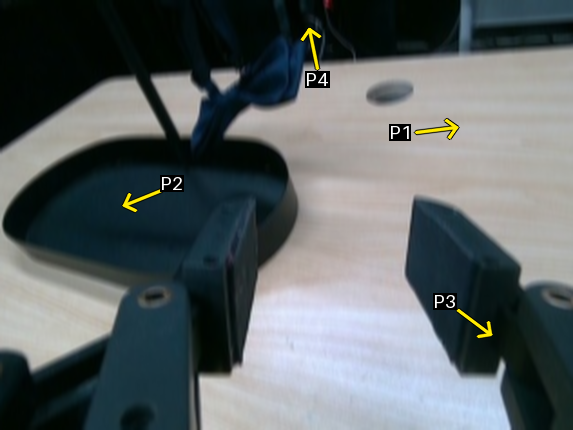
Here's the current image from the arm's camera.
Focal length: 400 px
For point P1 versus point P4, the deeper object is point P4.
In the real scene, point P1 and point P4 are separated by 1670 millimetres, point to point.
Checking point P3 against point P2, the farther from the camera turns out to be point P2.
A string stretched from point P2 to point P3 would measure 367 millimetres.
